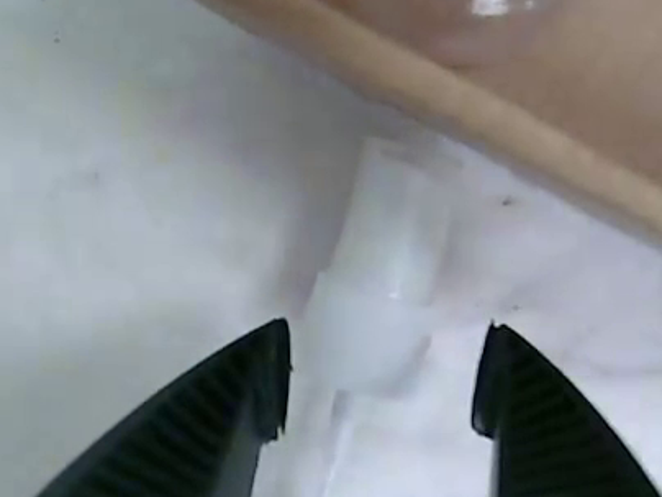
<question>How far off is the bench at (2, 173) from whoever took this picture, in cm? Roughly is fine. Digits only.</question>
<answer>16</answer>
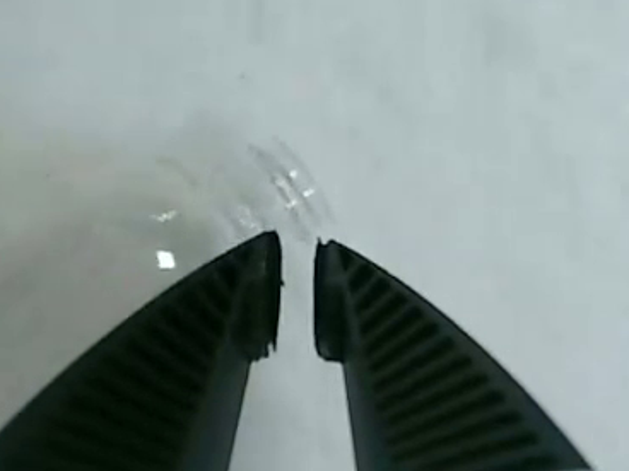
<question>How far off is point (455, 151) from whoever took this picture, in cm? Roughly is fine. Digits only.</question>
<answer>16</answer>
